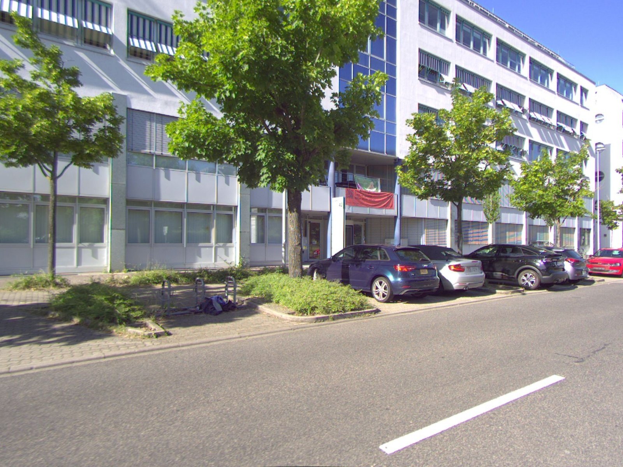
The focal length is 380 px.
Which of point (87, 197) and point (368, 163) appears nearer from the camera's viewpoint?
point (87, 197)

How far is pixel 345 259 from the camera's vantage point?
10876 mm

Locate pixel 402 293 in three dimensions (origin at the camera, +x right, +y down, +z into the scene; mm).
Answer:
(2560, 1614, 10758)

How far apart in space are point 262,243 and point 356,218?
9.36 metres

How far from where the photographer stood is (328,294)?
316 inches

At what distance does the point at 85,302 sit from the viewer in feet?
22.3

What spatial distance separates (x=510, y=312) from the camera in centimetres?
830

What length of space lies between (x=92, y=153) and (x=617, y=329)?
43.7 ft

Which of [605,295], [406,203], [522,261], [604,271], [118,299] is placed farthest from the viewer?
[406,203]

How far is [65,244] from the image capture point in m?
14.2

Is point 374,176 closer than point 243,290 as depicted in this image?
No

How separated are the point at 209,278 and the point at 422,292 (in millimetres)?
6787

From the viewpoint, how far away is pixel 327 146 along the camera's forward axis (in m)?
9.90

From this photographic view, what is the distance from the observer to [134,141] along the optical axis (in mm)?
15310

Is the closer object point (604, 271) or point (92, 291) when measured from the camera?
point (92, 291)

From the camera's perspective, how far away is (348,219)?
24.5 meters

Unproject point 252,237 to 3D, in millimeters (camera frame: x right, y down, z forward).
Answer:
(-2933, 207, 19014)

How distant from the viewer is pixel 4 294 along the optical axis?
8724 mm

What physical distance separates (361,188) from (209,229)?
9.52 metres

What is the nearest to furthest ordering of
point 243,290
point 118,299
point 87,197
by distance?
point 118,299 → point 243,290 → point 87,197

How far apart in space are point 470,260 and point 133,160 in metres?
13.0

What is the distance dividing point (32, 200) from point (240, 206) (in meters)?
7.90

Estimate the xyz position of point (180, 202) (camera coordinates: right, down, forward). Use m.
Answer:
(-5.72, -1.30, 16.71)
